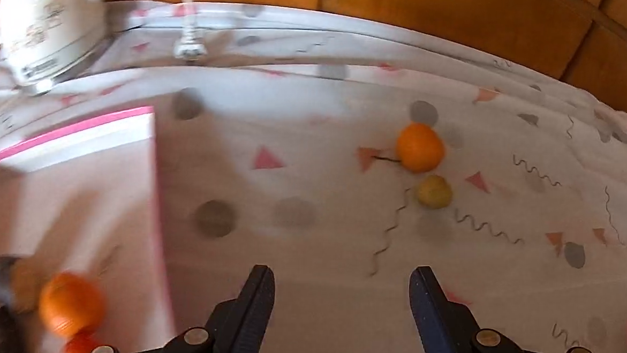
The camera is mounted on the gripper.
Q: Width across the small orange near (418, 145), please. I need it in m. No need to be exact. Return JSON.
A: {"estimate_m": 0.04}
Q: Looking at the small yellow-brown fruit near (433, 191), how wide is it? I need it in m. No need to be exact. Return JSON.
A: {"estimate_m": 0.03}
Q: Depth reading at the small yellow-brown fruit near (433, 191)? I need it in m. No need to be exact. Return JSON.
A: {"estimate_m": 0.24}
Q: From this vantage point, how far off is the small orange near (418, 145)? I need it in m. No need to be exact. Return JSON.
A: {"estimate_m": 0.25}
